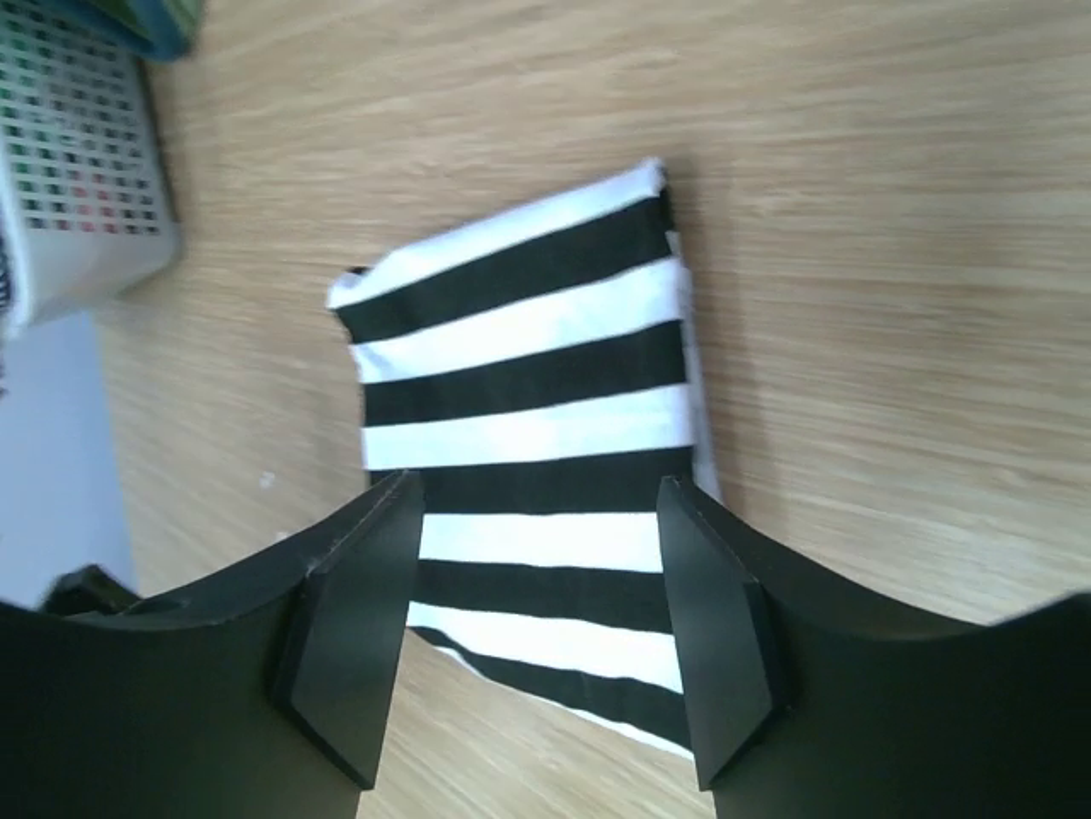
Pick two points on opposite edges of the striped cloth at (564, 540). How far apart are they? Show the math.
Real span: about 18.5 cm
Edge pixels: (492, 218), (606, 724)
Span in pixels = sqrt((606 - 492)^2 + (724 - 218)^2) = 519 px
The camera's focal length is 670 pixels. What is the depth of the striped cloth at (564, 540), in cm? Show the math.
Distance = focal length * real span / span in pixels = 670 * 18.5 / 519 = 23.9 cm
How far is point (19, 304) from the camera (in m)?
0.386
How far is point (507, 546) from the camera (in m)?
0.256
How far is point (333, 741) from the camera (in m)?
0.092
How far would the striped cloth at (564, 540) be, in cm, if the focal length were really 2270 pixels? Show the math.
Distance = focal length * real span / span in pixels = 2270 * 18.5 / 519 = 80.9 cm
